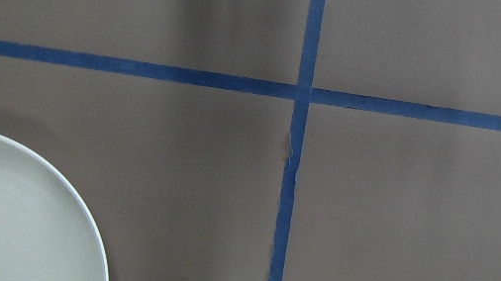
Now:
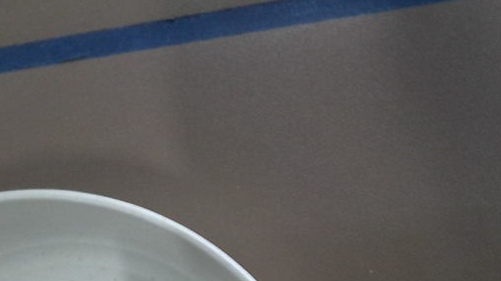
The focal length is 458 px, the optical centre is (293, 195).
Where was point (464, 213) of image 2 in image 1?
[180, 194]
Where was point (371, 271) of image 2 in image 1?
[126, 210]
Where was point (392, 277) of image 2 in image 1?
[136, 216]
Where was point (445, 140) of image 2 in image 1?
[180, 155]
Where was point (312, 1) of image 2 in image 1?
[132, 64]
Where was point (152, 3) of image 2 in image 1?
[48, 37]
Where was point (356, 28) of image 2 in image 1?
[151, 85]
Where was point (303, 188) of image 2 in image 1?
[102, 159]
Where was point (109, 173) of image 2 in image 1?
[1, 121]
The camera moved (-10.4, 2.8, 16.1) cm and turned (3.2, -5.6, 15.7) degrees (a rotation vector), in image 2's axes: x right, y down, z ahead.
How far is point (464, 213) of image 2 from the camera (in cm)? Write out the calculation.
In image 1: (180, 194)
Lens distortion: small
With the camera's turn undone = (180, 194) rotated by (-3.2, 5.6, -15.7) degrees = (233, 243)
Shift in x = 233 - 464 = -231 px
Pixels from centre = 233 - 293 = -60 px
Depth = (focal length * move right - pixels from centre * move ahead) / shift = (458 * (-10.4) - (-60) * 16.1) / (-231) = (-4763.2 - (-966)) / (-231) = -3797.2 / (-231) = 16.4 cm
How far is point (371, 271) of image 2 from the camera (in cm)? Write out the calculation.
In image 1: (126, 210)
Lens distortion: small
With the camera's turn undone = (126, 210) rotated by (-3.2, 5.6, -15.7) degrees = (187, 272)
Shift in x = 187 - 371 = -184 px
Pixels from centre = 187 - 293 = -106 px
Depth = (focal length * move right - pixels from centre * move ahead) / shift = (458 * (-10.4) - (-106) * 16.1) / (-184) = (-4763.2 - (-1706.6)) / (-184) = -3056.6 / (-184) = 16.6 cm
